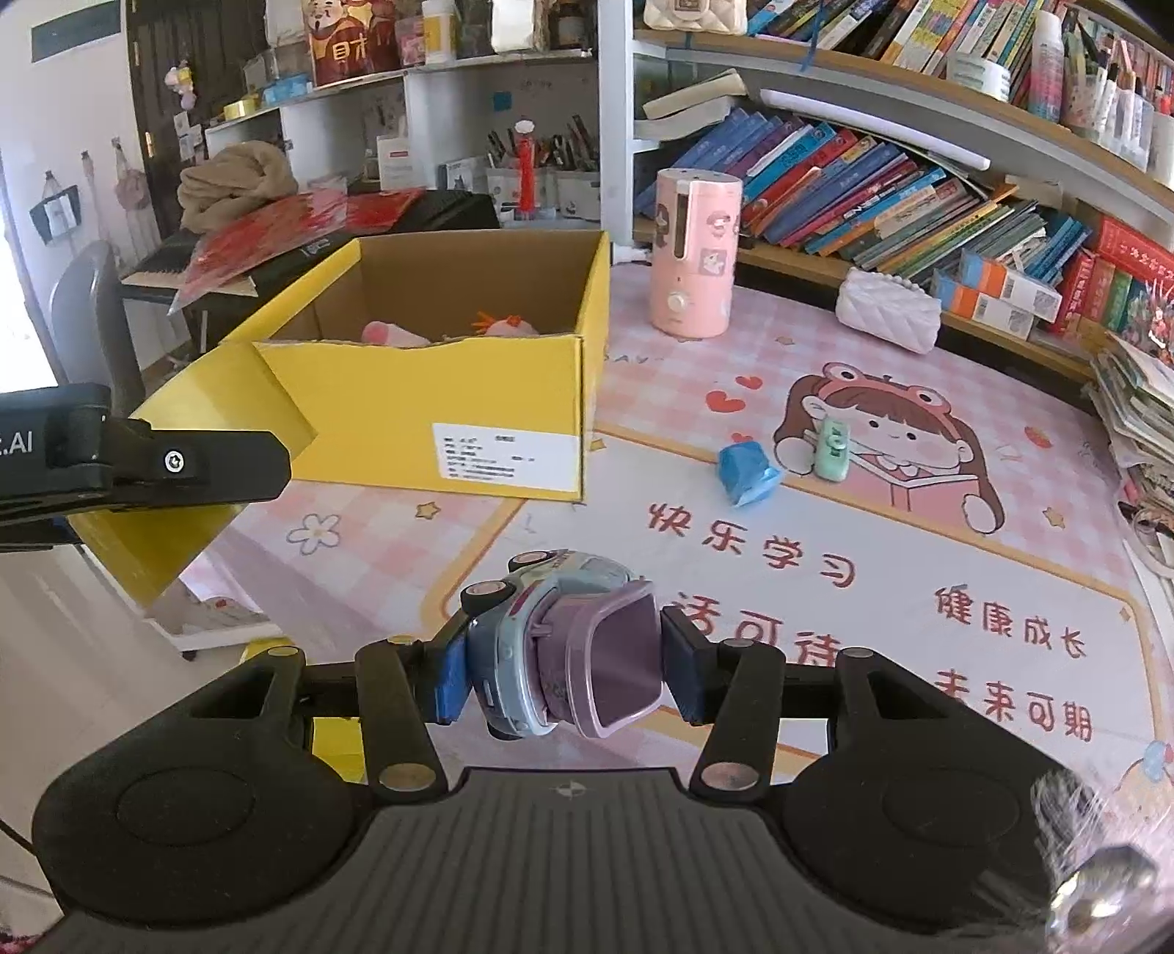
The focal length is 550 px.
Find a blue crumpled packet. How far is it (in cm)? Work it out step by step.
Position in the image: (745, 472)
Edge pixels: (721, 484), (769, 460)
Apparent span = sqrt((769 - 721)**2 + (484 - 460)**2) = 54 px
Real span ~ 3.6 cm
Depth = focal length * real span / apparent span = 550 * 3.6 / 54 = 36.7 cm
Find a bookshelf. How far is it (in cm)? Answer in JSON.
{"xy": [917, 191], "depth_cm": 52.1}
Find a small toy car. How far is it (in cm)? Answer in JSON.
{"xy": [547, 649], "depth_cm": 11.4}
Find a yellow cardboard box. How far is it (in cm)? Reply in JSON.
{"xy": [440, 395], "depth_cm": 30.8}
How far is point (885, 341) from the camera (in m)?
0.547
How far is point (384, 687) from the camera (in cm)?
7.7
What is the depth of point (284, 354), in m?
0.299
